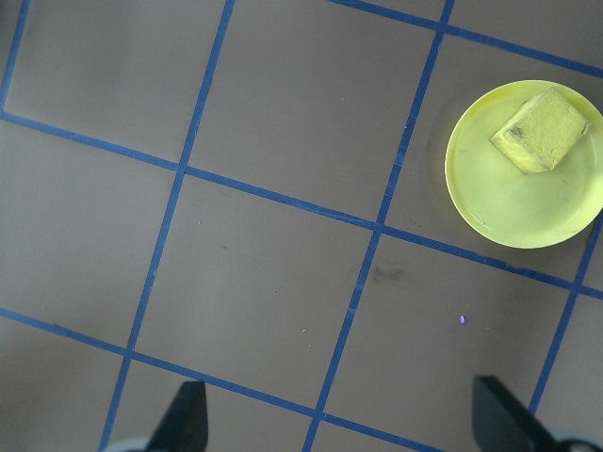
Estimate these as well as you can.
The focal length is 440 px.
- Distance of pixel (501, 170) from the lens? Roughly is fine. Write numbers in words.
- fifty centimetres
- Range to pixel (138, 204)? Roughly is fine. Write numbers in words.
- fifty-three centimetres
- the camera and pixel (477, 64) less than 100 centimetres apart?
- yes
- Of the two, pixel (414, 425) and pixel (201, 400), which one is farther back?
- pixel (414, 425)
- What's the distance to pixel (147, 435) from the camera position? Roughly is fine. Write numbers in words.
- fifty-five centimetres
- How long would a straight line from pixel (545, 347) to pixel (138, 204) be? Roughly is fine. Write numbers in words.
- fifty-two centimetres
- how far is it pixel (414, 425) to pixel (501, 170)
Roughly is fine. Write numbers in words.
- thirty-two centimetres
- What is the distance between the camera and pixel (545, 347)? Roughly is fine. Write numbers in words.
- fifty-two centimetres
